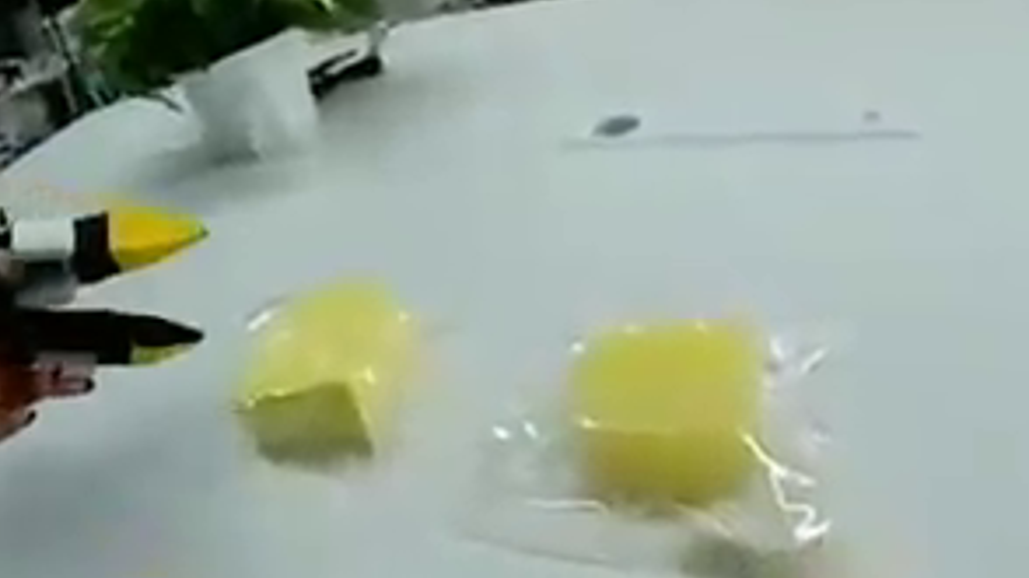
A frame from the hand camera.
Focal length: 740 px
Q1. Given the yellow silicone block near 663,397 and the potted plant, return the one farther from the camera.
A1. the potted plant

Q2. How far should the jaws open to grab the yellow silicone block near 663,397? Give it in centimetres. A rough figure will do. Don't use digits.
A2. seven centimetres

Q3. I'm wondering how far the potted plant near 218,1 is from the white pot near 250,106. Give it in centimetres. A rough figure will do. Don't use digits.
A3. fourteen centimetres

